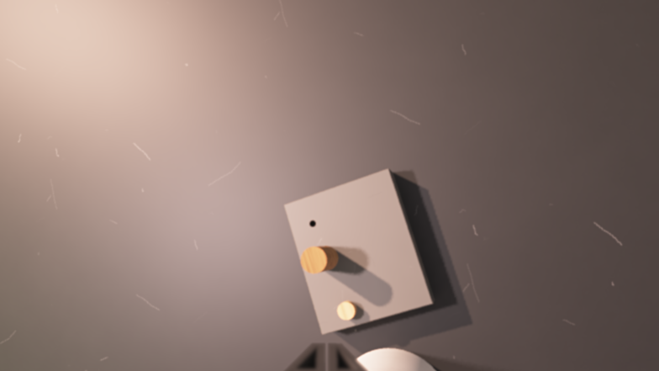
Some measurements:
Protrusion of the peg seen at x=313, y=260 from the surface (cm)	2.9
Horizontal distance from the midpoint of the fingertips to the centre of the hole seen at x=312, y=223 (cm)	6.8
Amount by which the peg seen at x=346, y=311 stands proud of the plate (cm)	0.7
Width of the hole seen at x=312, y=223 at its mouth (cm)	0.4
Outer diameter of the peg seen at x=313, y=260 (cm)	1.5
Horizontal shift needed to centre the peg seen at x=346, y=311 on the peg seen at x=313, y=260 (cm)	3.4
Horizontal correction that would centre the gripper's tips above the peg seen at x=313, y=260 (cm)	5.1
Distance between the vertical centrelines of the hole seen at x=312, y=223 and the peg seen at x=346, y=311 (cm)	5.6
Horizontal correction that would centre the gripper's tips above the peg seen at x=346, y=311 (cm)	3.8
